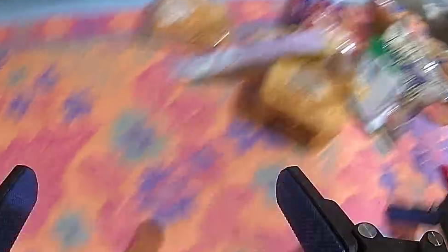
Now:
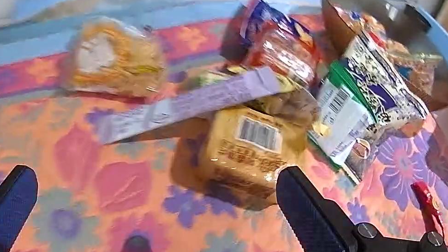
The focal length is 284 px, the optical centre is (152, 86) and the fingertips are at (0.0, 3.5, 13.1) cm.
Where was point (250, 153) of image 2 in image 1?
[298, 100]
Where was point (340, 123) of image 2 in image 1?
[376, 90]
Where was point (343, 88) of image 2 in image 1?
[379, 61]
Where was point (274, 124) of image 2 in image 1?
[320, 80]
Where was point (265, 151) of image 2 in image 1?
[311, 100]
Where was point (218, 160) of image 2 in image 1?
[271, 103]
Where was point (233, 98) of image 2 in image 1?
[287, 54]
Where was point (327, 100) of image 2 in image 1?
[365, 70]
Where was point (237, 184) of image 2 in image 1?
[288, 121]
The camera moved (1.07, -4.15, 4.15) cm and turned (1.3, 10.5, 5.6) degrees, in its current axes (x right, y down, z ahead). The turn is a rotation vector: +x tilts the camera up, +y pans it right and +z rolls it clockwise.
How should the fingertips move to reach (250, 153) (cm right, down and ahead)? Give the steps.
In image 1: (298, 100)
Lens distortion: too large to triangulate
Depth ≈ 17.8 cm
Right of the camera ≈ 6.5 cm
Down from the camera ≈ 4.4 cm
Offset = (right, down, depth) − fingertips = (6.5, 4.4, 17.8) − (0.0, 3.5, 13.1) = (6.5, 0.9, 4.7) cm
Would closing now pinch that exact spot? no
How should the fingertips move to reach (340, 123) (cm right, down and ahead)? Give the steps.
In image 1: (376, 90)
Lens distortion: too large to triangulate
Depth ≈ 20.5 cm
Right of the camera ≈ 16.2 cm
Down from the camera ≈ 3.1 cm
Offset = (right, down, depth) − fingertips = (16.2, 3.1, 20.5) − (0.0, 3.5, 13.1) = (16.2, -0.4, 7.4) cm
Would closing now pinch that exact spot? no
